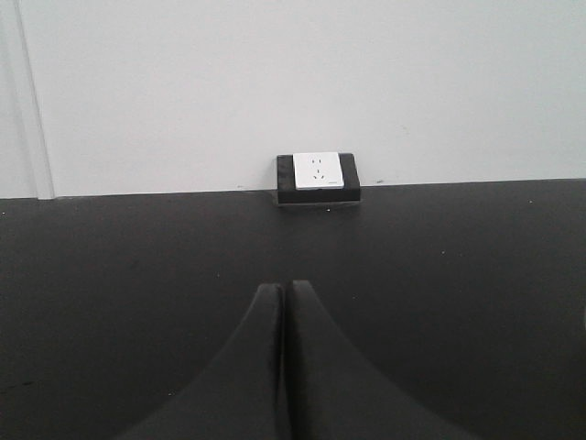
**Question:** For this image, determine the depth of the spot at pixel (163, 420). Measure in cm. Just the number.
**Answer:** 6.2

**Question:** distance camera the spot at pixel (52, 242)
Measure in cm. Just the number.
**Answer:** 66.4

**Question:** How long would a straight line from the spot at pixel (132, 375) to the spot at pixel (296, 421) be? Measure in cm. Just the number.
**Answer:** 33.4

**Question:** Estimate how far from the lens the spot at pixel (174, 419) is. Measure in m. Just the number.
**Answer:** 0.062

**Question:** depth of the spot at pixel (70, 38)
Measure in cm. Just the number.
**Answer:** 77.6

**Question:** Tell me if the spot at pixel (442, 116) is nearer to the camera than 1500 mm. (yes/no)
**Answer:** Yes

